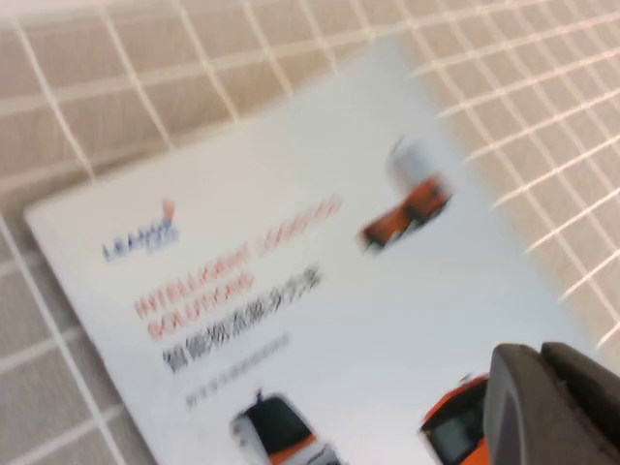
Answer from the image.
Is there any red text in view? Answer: Yes, there is red text printed on the pale brochure.
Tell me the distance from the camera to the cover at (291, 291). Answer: approx. 368 millimeters
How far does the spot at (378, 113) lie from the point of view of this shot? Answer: approx. 467 millimeters
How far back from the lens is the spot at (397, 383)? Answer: approx. 364 millimeters
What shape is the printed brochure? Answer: Flat and rectangular
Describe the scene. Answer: A pale printed brochure or booklet lies at an angle on a beige tiled surface with light grout lines. It has red and dark text, including Chinese characters, and pictures of red and black machines. A dark gripper shows at the lower right edge.
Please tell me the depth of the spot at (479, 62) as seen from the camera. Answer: approx. 567 millimeters
